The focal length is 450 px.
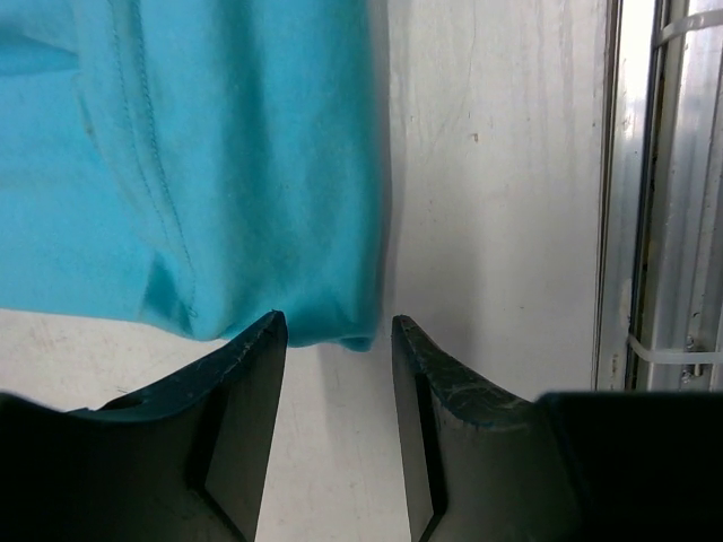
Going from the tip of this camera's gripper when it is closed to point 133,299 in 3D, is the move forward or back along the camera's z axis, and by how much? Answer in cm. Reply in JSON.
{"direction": "forward", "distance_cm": 3.3}

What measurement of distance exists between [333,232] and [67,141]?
10.9cm

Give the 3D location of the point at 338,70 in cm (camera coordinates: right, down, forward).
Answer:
(-0.4, -5.8, 12.4)

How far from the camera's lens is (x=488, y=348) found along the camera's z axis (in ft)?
0.523

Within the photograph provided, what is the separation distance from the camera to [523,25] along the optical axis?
0.411ft

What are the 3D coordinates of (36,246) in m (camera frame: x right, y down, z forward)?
(-0.135, -0.012, 0.188)

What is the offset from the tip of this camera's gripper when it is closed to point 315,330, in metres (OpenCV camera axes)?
(-0.008, 0.003, 0.011)

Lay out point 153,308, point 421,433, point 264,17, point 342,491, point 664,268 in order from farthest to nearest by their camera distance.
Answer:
point 342,491 → point 153,308 → point 664,268 → point 264,17 → point 421,433

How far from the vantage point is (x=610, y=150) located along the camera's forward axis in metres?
0.133

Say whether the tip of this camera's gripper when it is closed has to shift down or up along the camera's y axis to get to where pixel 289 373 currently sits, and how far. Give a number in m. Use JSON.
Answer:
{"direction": "down", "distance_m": 0.024}

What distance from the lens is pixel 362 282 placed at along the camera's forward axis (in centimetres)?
15.1

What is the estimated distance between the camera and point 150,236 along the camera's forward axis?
155 mm

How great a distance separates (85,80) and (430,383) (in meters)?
0.127

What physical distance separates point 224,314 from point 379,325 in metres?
0.056

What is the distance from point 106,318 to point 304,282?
10.5 cm

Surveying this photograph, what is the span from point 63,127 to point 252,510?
15.0cm

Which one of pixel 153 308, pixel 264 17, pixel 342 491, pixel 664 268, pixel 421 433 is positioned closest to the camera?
pixel 421 433

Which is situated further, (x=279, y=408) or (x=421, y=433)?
(x=279, y=408)

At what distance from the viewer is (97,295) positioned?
0.189m

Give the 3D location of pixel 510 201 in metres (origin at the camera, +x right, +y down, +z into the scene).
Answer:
(0.050, -0.024, 0.142)

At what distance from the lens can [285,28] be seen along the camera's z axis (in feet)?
0.387

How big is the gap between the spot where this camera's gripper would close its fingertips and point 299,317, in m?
0.018

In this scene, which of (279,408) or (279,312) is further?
(279,408)

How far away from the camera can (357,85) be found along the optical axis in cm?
12.9

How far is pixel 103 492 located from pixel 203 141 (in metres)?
0.101

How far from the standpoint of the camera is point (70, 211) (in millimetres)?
177
